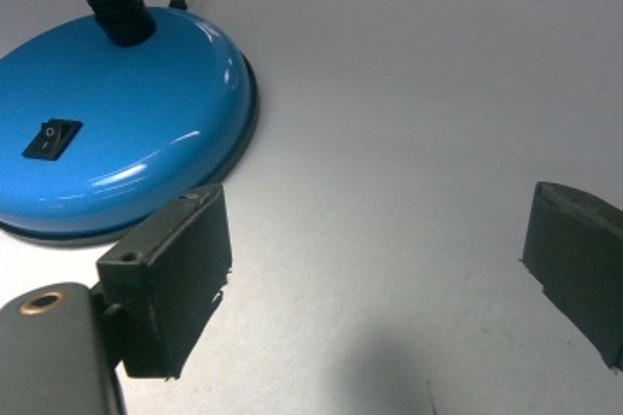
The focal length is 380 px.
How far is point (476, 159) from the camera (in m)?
0.172
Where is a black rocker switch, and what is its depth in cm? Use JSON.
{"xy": [52, 140], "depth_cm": 15.6}
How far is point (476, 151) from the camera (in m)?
0.175
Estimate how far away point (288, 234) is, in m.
0.157
